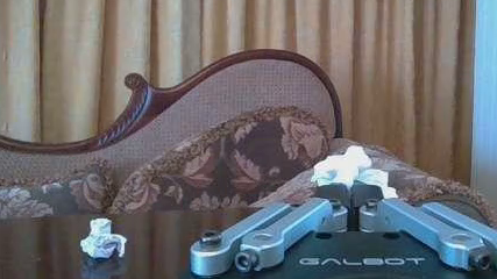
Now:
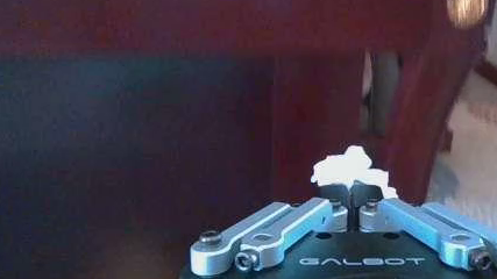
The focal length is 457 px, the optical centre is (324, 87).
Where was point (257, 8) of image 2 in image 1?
out of view
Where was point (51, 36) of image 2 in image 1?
out of view
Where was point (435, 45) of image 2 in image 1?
out of view
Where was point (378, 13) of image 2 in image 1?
out of view
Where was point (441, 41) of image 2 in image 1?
out of view
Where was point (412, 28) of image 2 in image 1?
out of view
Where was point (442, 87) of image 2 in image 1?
out of view
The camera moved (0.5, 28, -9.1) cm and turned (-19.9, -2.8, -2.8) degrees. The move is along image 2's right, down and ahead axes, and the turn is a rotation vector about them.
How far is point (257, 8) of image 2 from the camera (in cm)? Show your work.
Match in image 1: out of view, so can't triangulate
Estimated depth: about 40.2 cm
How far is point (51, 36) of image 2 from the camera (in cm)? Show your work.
Match in image 1: out of view, so can't triangulate
Estimated depth: about 38.0 cm
